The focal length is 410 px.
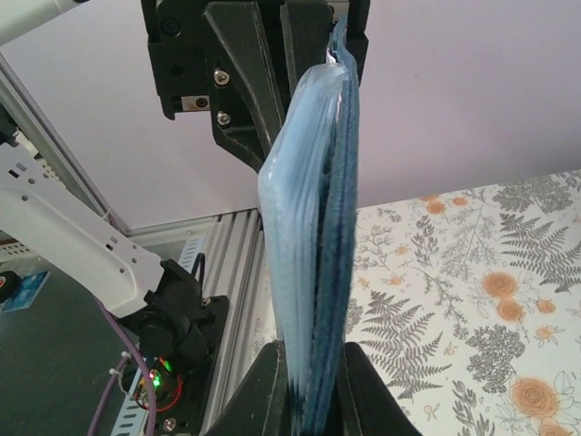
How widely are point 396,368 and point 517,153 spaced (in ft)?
1.371

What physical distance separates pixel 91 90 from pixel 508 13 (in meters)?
0.618

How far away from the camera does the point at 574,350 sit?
1.359ft

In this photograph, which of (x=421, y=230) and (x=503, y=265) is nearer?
(x=503, y=265)

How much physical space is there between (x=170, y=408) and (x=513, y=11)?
26.18 inches

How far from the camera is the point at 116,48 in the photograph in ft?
1.986

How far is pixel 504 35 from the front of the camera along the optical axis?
539 mm

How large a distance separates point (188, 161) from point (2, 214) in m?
0.378

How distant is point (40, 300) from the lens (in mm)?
746

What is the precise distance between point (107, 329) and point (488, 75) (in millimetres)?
687

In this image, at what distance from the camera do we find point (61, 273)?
794 millimetres

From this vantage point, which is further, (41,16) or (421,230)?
(421,230)

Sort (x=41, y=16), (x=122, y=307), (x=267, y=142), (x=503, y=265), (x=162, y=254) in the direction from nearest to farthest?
(x=267, y=142) → (x=41, y=16) → (x=122, y=307) → (x=503, y=265) → (x=162, y=254)

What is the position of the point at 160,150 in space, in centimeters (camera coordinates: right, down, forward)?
(-22.2, -11.6, 71.3)

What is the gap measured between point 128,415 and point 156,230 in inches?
15.05

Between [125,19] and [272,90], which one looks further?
[125,19]

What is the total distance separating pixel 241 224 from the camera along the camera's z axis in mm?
757

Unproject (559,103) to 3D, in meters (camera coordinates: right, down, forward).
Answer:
(0.404, -0.172, 0.589)

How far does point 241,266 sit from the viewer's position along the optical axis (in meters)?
0.670

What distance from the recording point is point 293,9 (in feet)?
0.516

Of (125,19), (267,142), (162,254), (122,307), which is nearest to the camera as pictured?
(267,142)

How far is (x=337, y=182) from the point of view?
0.071 meters

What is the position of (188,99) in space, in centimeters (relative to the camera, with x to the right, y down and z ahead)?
(-4.8, -5.6, 19.5)
